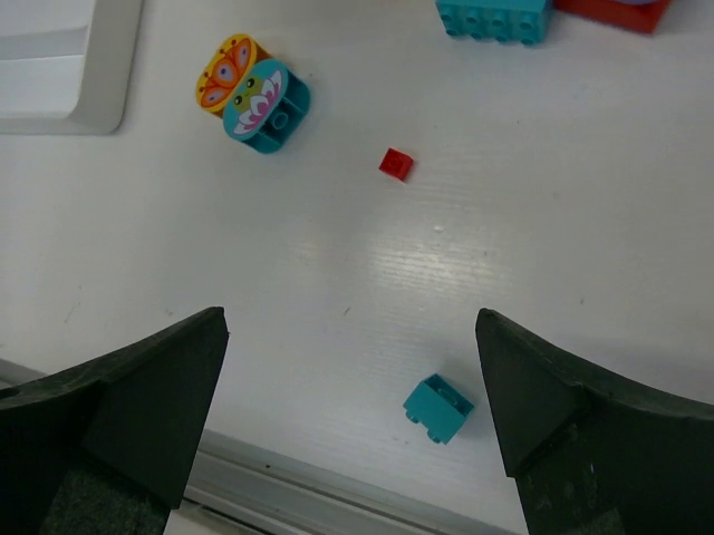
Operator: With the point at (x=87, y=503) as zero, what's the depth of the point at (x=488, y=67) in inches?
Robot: 7.7 inches
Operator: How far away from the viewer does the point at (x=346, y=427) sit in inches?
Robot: 11.5 inches
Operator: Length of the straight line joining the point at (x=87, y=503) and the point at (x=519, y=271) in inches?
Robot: 9.1 inches
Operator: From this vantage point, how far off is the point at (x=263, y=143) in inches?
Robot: 12.7 inches
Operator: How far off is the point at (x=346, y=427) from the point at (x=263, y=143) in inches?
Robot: 8.3 inches
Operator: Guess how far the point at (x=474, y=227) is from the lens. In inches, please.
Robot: 10.6 inches
